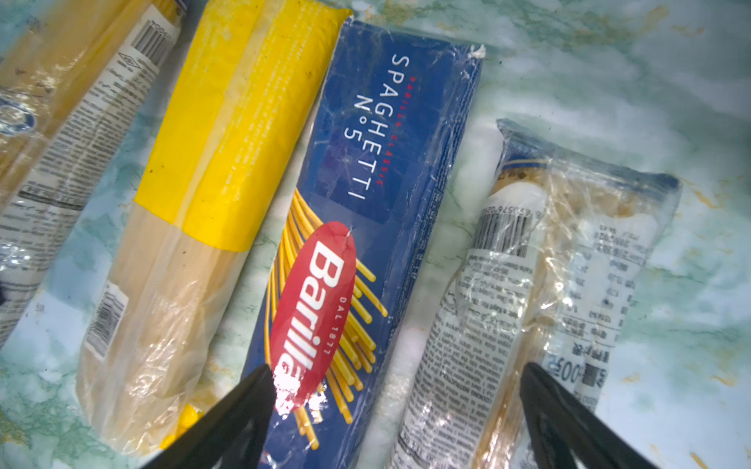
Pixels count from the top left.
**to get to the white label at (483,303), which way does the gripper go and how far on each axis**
Right: 0.042m, up: 0.009m and forward: 0.028m.

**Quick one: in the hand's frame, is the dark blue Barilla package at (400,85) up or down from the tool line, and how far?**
Up: 0.090m.

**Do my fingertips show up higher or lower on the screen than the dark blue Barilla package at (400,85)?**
Lower.

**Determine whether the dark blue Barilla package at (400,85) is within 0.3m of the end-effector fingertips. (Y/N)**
Y.

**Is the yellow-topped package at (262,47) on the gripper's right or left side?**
Left.

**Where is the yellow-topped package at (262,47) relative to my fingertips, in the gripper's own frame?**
Left: 0.072m, up: 0.108m and forward: 0.112m.

